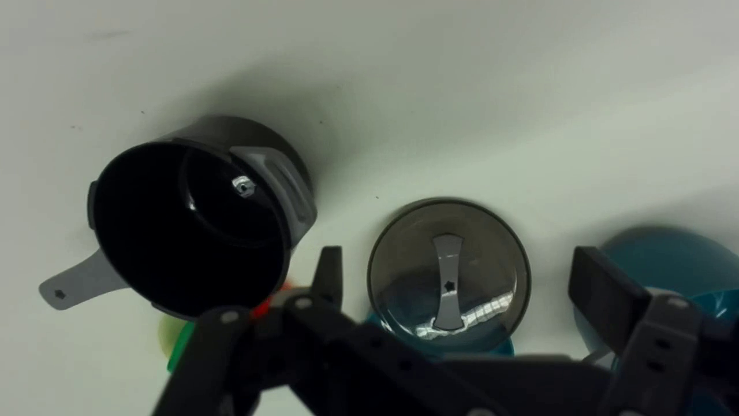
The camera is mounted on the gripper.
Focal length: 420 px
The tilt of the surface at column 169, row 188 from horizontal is 86 deg.
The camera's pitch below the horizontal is 67 deg.
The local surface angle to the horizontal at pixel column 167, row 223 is 88 deg.
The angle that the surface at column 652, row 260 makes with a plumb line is 3 deg.
